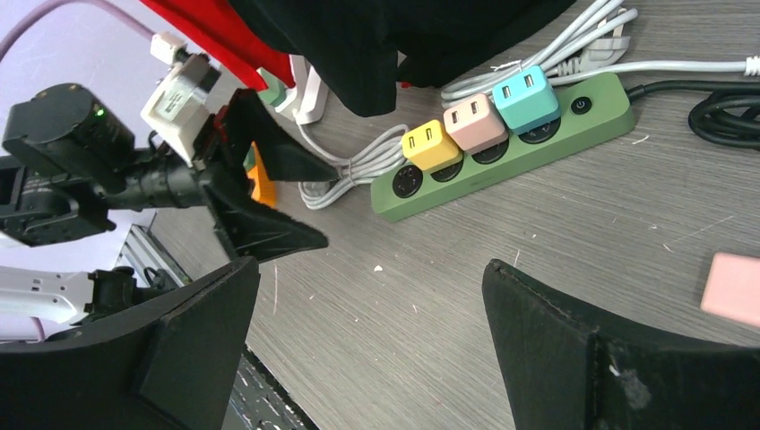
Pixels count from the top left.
Distance from the jaw tips to the yellow plug seen at (x=431, y=150) along the approach axis?
Options: 14 in | 7 in
=> 7 in
